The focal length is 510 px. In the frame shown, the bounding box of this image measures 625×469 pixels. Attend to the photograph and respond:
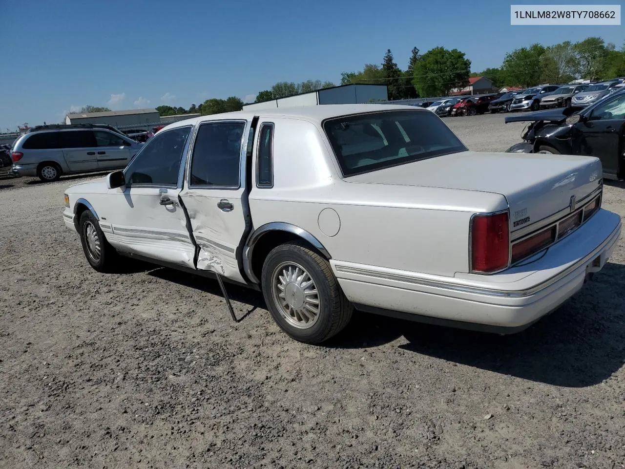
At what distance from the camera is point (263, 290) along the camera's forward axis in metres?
3.88

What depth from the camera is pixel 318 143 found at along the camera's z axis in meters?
3.53

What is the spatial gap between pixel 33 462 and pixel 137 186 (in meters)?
2.75

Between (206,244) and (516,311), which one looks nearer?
(516,311)

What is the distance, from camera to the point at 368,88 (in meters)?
41.9

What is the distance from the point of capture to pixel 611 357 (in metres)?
3.18

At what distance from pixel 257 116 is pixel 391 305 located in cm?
185

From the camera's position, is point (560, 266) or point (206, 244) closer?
point (560, 266)

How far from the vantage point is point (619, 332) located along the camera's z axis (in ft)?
11.3

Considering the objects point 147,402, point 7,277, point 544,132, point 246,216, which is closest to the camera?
point 147,402

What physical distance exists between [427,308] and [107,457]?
1.95 meters

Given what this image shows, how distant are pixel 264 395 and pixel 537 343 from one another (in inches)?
73.3

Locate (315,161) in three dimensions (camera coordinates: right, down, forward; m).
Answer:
(0.02, -0.50, 3.49)

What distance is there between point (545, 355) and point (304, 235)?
1748 millimetres

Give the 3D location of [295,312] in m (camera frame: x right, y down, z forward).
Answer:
(-0.12, 0.57, 3.72)

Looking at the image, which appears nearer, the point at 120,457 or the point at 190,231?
the point at 120,457

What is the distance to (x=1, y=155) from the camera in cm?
2877

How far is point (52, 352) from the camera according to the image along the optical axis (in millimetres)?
4051

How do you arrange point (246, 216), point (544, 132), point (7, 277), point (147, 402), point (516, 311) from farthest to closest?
point (544, 132), point (7, 277), point (246, 216), point (147, 402), point (516, 311)

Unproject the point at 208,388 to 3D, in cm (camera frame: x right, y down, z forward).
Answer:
(-68, 100, 331)

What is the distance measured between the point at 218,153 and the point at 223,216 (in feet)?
1.82

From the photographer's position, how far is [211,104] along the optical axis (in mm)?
79625

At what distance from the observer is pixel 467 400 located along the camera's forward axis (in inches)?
115
